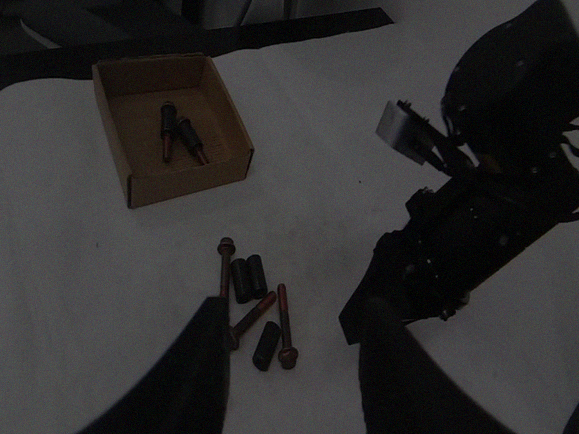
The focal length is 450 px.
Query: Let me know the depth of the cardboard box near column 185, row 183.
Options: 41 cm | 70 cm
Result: 41 cm
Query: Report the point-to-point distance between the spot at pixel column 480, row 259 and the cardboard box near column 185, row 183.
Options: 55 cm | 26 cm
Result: 26 cm
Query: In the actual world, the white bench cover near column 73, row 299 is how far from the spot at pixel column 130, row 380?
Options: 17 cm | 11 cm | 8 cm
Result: 8 cm
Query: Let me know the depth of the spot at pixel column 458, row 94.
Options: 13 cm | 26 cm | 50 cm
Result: 26 cm
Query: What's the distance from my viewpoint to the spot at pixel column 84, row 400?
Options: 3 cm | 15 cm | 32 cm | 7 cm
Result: 32 cm
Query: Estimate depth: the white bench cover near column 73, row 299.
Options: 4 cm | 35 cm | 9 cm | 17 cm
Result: 35 cm
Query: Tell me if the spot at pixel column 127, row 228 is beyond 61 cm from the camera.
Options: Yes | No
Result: No
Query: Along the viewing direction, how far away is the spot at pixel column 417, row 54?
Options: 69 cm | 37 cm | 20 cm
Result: 69 cm
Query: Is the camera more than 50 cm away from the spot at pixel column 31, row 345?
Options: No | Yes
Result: No
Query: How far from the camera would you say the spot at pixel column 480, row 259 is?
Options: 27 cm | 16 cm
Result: 27 cm
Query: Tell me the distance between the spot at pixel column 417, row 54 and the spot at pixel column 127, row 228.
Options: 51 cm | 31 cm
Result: 51 cm
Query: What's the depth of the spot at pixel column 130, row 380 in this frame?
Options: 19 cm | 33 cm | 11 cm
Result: 33 cm
